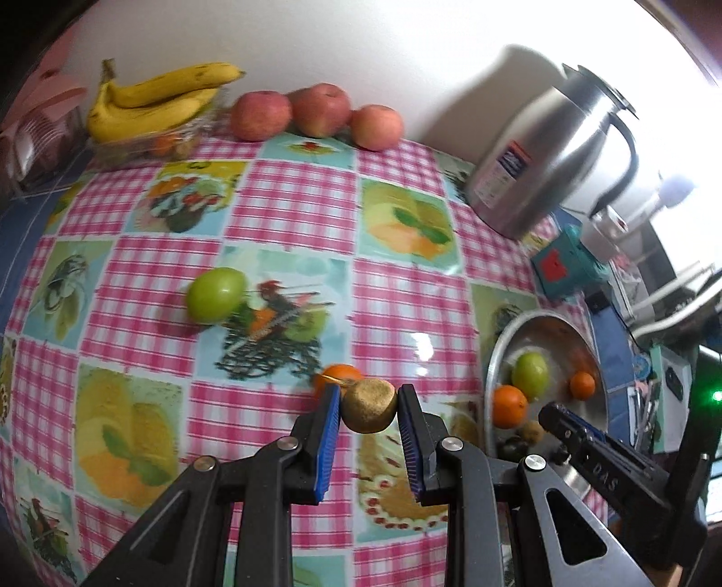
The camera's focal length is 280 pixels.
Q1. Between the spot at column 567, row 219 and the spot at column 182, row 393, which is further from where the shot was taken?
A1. the spot at column 567, row 219

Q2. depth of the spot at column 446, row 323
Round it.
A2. 0.26 meters

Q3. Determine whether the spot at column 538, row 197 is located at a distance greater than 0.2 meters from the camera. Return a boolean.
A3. true

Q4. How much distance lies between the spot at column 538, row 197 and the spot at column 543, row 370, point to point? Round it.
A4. 0.21 meters

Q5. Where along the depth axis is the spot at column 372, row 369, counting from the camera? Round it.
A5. 0.22 meters

